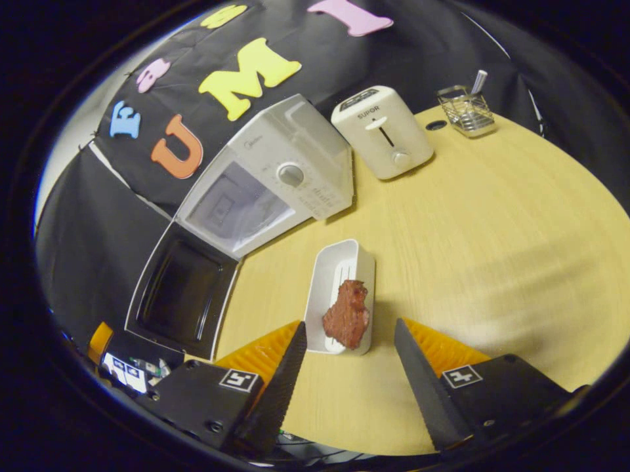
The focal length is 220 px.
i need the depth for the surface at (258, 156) approx. 0.293m
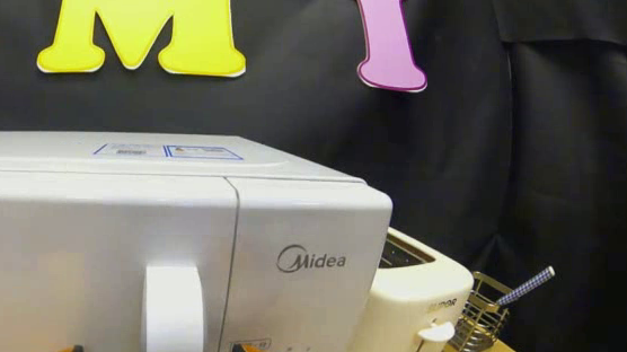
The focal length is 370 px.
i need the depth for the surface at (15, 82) approx. 0.399m
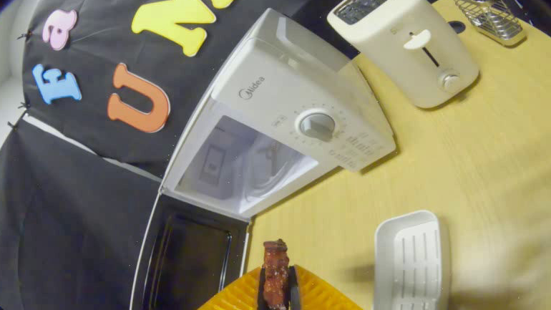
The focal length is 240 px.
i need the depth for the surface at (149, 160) approx. 1.044m
